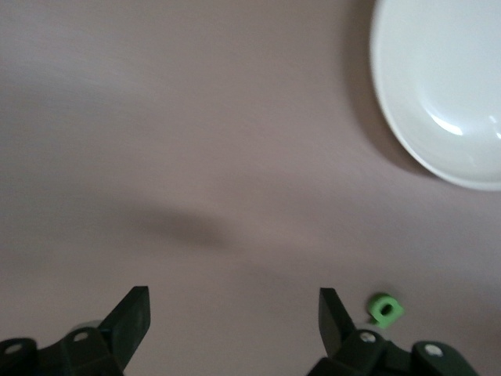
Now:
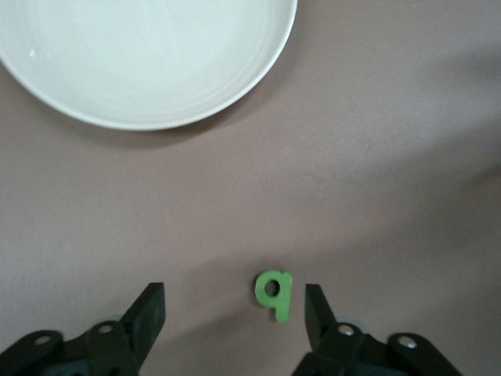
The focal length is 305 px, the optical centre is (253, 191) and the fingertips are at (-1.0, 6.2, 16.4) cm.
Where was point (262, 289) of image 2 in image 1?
[379, 307]
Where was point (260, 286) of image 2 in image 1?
[381, 304]
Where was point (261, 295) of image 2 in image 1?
[376, 312]
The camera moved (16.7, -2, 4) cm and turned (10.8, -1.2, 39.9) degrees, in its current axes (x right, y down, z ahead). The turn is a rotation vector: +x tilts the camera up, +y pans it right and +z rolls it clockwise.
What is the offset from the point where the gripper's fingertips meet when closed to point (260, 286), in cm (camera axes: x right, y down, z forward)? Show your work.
Same point in image 1: (381, 304)
Lens distortion: small
With the camera's turn undone = (381, 304) rotated by (-10.8, 1.2, -39.9) degrees = (462, 248)
Shift in x = 462 - 260 = 202 px
Pixels from centre = 462 - 253 = 209 px
Depth = (focal length · move right - pixels from centre · move ahead) / shift = (305 · 16.7 - 209 · 4) / 202 = (5093.5 - 836) / 202 = 4257.5 / 202 = 21.1 cm
Right of the camera = (x - centre x) · depth / focal length = (260 - 253) · 21.1 / 305 = 0.5 cm
Down from the camera = (y - centre y) · depth / focal length = (286 - 191) · 21.1 / 305 = 6.6 cm
Offset = (right, down, depth) - fingertips = (0.5, 6.6, 21.1) - (-1.0, 6.2, 16.4) = (1.5, 0.4, 4.7) cm
Between the fingers? no
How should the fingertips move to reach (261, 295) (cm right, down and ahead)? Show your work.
Same point in image 1: (376, 312)
Lens distortion: small
With the camera's turn undone = (376, 312) rotated by (-10.8, 1.2, -39.9) degrees = (464, 258)
Shift in x = 464 - 261 = 203 px
Pixels from centre = 464 - 253 = 211 px
Depth = (focal length · move right - pixels from centre · move ahead) / shift = (305 · 16.7 - 211 · 4) / 203 = (5093.5 - 844) / 203 = 4249.5 / 203 = 20.9 cm
Right of the camera = (x - centre x) · depth / focal length = (261 - 253) · 20.9 / 305 = 0.5 cm
Down from the camera = (y - centre y) · depth / focal length = (295 - 191) · 20.9 / 305 = 7.1 cm
Offset = (right, down, depth) - fingertips = (0.5, 7.1, 20.9) - (-1.0, 6.2, 16.4) = (1.5, 0.9, 4.5) cm
Between the fingers? no
